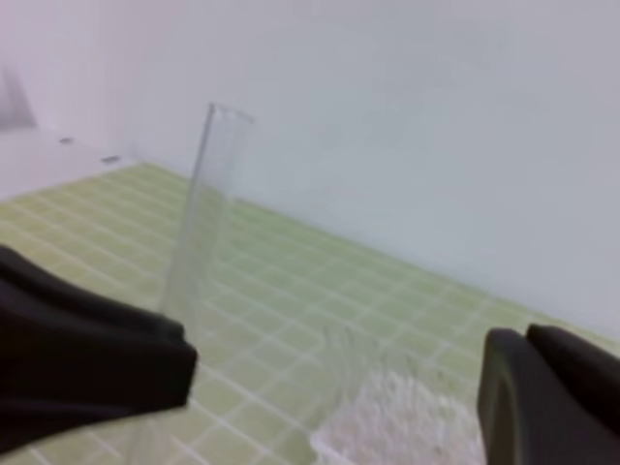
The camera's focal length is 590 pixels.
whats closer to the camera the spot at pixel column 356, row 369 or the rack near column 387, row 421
The rack near column 387, row 421.

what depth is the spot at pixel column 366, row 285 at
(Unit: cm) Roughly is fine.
73 cm.

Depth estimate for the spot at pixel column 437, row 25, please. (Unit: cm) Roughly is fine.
68 cm.

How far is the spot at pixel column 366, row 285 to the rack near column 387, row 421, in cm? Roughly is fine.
33 cm.

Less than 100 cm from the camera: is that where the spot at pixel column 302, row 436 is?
Yes.

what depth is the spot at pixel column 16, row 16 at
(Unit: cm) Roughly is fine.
119 cm.

